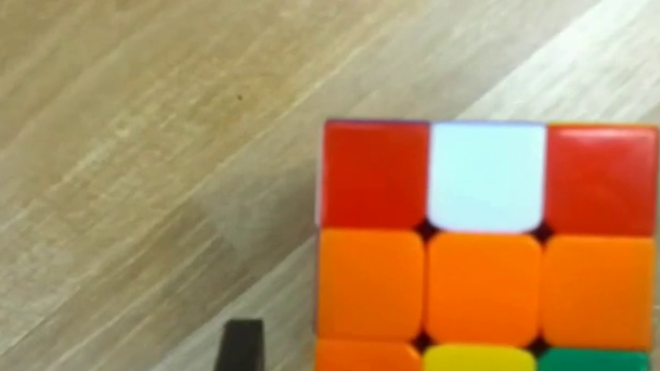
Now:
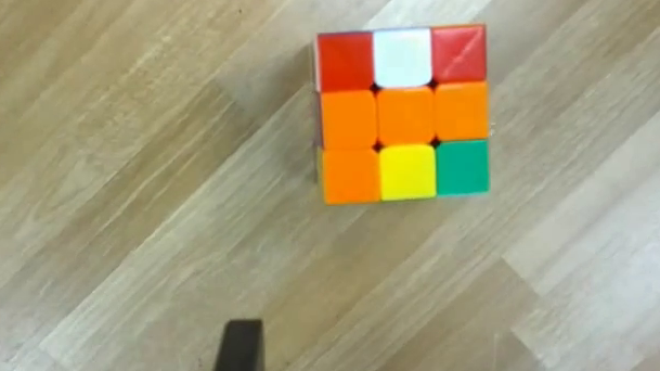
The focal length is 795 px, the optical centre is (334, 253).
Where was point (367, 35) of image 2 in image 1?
[420, 128]
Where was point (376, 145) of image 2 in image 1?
[419, 339]
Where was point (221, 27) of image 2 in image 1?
[209, 120]
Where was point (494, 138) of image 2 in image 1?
[658, 337]
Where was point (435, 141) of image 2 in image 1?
[537, 344]
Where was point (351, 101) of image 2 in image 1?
[377, 249]
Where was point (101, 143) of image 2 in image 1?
[9, 286]
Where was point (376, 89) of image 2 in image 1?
[429, 231]
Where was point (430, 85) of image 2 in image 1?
[539, 233]
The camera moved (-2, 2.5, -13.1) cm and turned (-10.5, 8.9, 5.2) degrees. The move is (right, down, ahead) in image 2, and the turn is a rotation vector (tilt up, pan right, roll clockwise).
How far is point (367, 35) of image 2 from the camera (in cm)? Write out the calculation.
Match in image 1: (420, 128)
Lens distortion: small
With the camera's turn undone = (420, 128) rotated by (10.5, -8.9, -5.2) degrees = (278, -29)
Parallax in x = 278 - 367 = -89 px
Pixels from centre = 278 - 334 = -56 px
Depth = (focal length * move right - pixels from centre * move ahead) / parallax = (795 * (-2) - (-56) * (-13.1)) / (-89) = (-1590 - 733.6) / (-89) = -2323.6 / (-89) = 26.1 cm
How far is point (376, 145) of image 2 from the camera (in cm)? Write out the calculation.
Match in image 1: (419, 339)
Lens distortion: small
With the camera's turn undone = (419, 339) rotated by (10.5, -8.9, -5.2) degrees = (296, 190)
Parallax in x = 296 - 376 = -80 px
Pixels from centre = 296 - 334 = -38 px
Depth = (focal length * move right - pixels from centre * move ahead) / parallax = (795 * (-2) - (-38) * (-13.1)) / (-80) = (-1590 - 497.8) / (-80) = -2087.8 / (-80) = 26.1 cm
